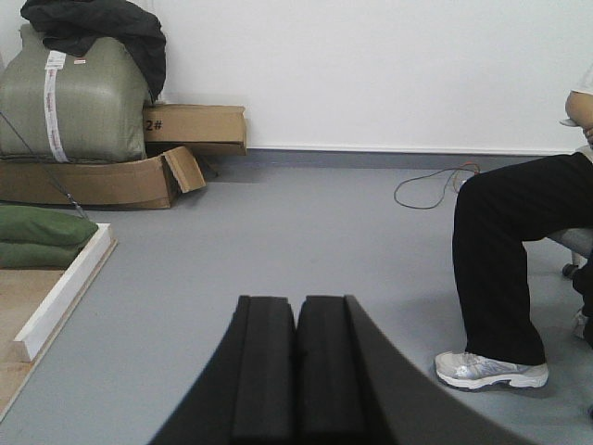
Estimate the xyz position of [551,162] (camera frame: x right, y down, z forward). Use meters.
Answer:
(0.665, -0.117, 1.196)

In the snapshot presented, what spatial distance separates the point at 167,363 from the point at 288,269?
0.577 m

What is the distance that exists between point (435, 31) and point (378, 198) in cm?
85.5

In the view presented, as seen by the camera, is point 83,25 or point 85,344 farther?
point 83,25

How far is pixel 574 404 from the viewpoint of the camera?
1202 mm

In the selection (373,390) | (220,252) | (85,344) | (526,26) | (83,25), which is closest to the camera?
(373,390)

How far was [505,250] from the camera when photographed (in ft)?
3.869

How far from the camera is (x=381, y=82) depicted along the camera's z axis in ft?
7.785

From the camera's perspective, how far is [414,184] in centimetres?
242.1

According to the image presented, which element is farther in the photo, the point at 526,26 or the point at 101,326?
the point at 526,26

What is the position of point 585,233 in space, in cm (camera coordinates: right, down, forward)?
(72.9, 6.4, 116.1)

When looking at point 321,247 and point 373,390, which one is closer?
point 373,390

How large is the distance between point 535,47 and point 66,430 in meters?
2.463

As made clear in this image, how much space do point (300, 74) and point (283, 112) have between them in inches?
8.66

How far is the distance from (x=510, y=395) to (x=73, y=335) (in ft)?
4.105

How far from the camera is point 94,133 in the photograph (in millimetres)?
1913

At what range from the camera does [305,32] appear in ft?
7.425

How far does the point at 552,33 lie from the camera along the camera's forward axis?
2235 mm

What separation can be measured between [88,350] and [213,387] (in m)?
1.423

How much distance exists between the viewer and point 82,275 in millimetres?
1568

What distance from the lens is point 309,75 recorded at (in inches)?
93.10

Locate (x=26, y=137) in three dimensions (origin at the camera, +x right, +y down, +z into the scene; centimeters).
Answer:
(-110.2, -28.9, 190.1)

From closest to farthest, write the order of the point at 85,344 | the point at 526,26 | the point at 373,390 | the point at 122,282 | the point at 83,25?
the point at 373,390 → the point at 85,344 → the point at 122,282 → the point at 83,25 → the point at 526,26
